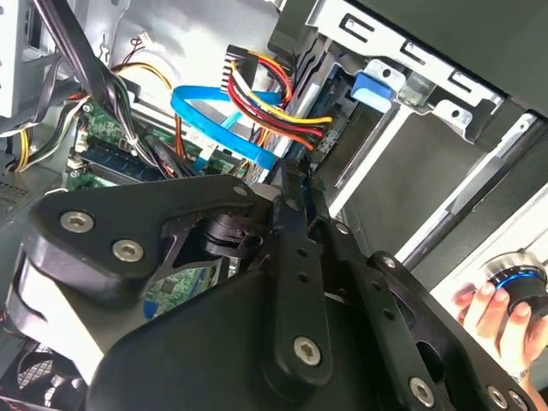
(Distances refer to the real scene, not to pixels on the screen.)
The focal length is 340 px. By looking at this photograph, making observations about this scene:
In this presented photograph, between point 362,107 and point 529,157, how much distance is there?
0.070 metres

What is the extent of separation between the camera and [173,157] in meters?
0.254

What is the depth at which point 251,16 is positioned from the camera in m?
0.265

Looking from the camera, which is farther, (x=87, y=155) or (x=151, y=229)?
(x=87, y=155)

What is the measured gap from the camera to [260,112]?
0.153 metres

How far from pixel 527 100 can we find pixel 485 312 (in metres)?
0.326

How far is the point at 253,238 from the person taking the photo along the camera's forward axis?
111 millimetres

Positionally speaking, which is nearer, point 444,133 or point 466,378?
point 466,378

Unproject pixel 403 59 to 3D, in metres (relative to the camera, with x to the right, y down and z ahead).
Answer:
(0.048, -0.052, 0.122)

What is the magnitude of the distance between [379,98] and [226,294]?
10.1 cm

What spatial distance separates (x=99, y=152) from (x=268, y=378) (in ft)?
0.947

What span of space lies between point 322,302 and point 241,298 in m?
0.018

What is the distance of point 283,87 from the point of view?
203 mm

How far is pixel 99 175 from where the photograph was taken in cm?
31.9

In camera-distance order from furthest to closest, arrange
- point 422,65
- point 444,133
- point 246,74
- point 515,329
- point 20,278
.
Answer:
1. point 515,329
2. point 444,133
3. point 246,74
4. point 422,65
5. point 20,278

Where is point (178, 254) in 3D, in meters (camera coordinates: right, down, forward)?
(-0.028, 0.015, 0.102)

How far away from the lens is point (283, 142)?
6.46 inches

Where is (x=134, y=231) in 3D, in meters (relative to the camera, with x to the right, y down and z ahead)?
(-0.030, 0.006, 0.074)

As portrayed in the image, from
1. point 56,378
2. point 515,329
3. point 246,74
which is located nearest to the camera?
point 246,74

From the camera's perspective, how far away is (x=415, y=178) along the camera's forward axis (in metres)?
0.223

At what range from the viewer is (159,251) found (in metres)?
0.074

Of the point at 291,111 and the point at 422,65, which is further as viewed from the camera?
the point at 291,111

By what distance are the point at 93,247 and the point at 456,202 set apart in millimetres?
150
